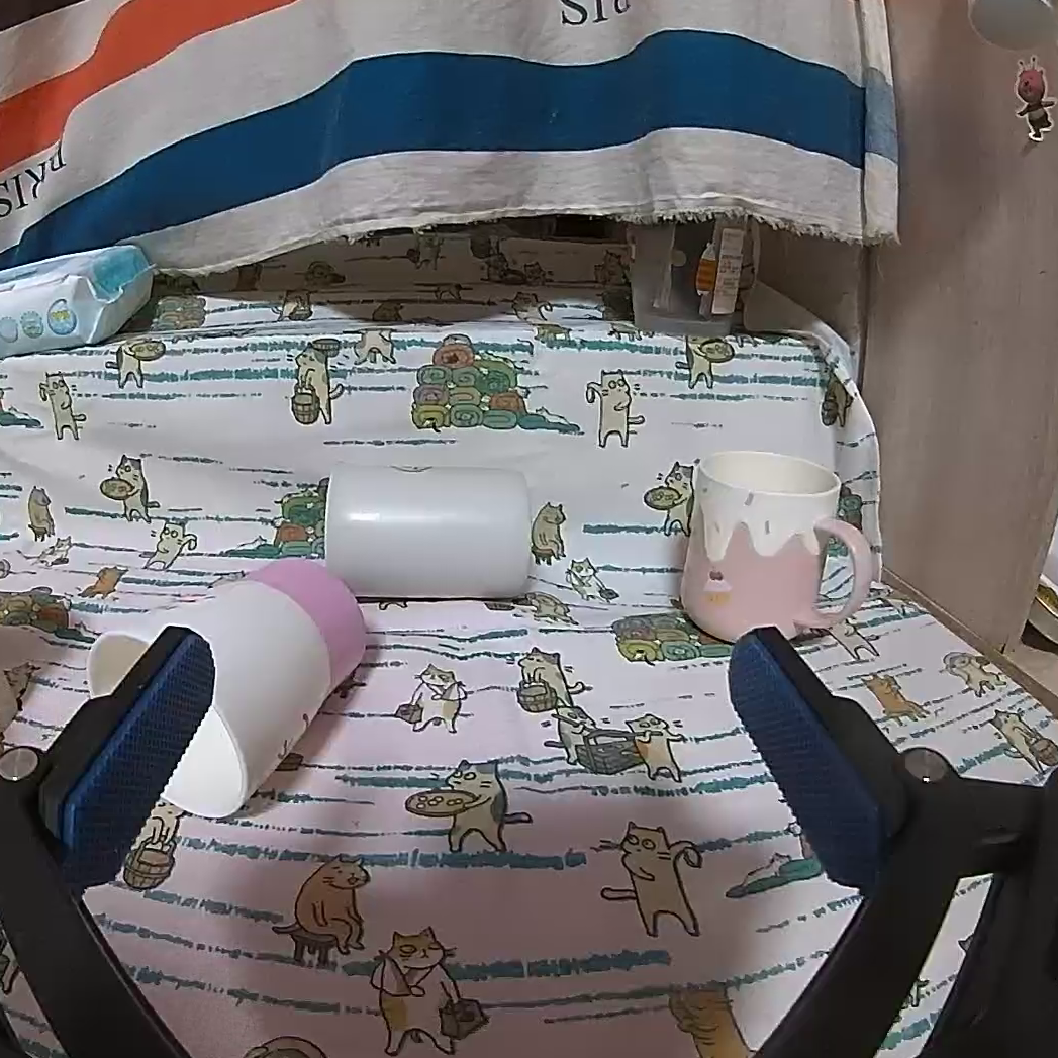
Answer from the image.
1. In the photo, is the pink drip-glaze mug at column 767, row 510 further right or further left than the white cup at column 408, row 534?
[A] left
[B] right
B
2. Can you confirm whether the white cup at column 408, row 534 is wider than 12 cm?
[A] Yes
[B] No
B
